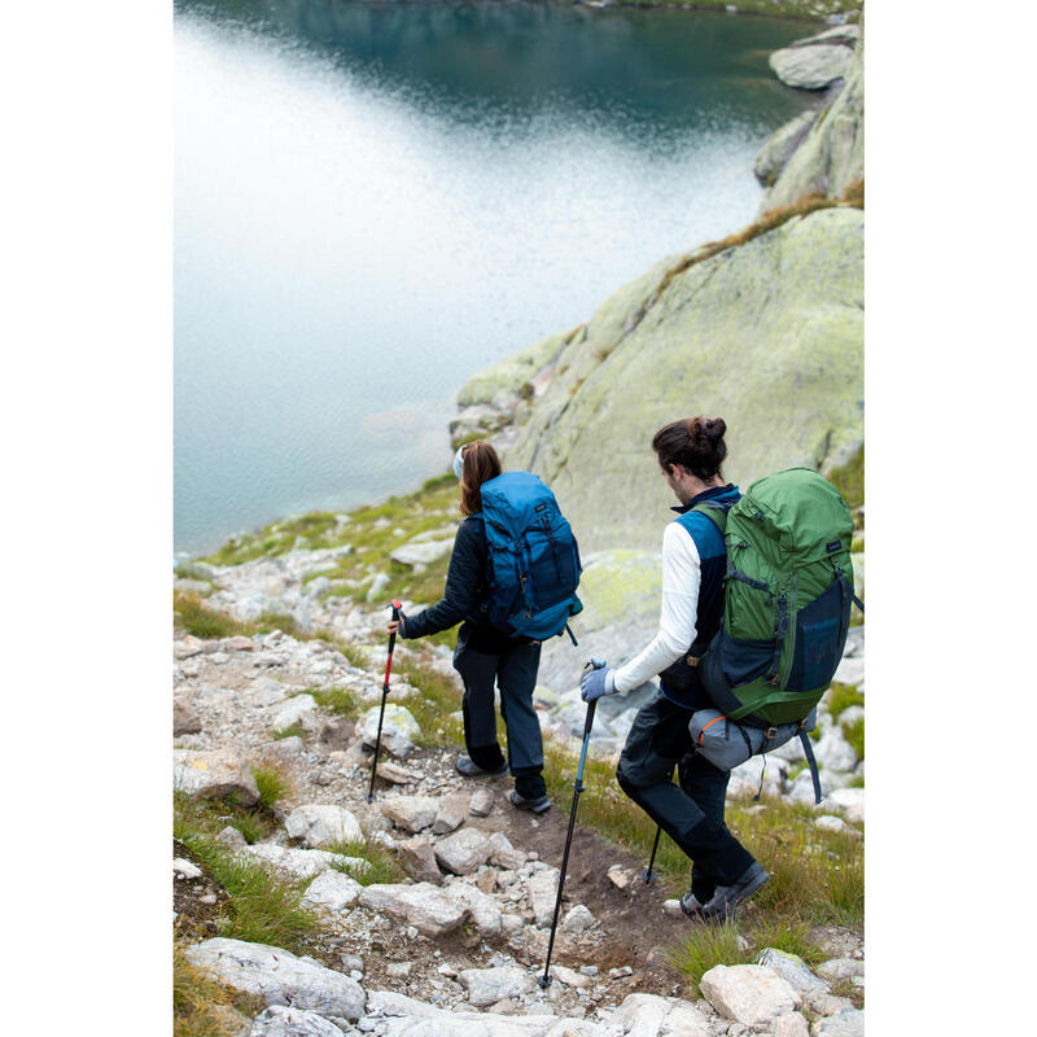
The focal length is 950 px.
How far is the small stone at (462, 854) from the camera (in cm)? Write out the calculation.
Edge pixels: (433, 851), (491, 851)
Actual size: about 37.1 cm
Size in the image = 491 - 433 = 58 px
Distance = focal length * actual size / size in the image = 950 * 37.1 / 58 = 607.7 cm
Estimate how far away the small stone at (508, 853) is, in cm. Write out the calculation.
Edge pixels: (489, 856), (527, 856)
Actual size: about 24.8 cm
Size in the image = 527 - 489 = 38 px
Distance = focal length * actual size / size in the image = 950 * 24.8 / 38 = 620.0 cm
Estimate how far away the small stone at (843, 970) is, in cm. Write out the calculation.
Edge pixels: (817, 971), (864, 967)
Actual size: about 23.0 cm
Size in the image = sqrt((864 - 817)^2 + (971 - 967)^2) = 47 px
Distance = focal length * actual size / size in the image = 950 * 23.0 / 47 = 464.9 cm
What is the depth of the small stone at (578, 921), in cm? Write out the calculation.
Edge pixels: (561, 921), (596, 921)
Actual size: about 19.7 cm
Size in the image = 596 - 561 = 35 px
Distance = focal length * actual size / size in the image = 950 * 19.7 / 35 = 534.7 cm
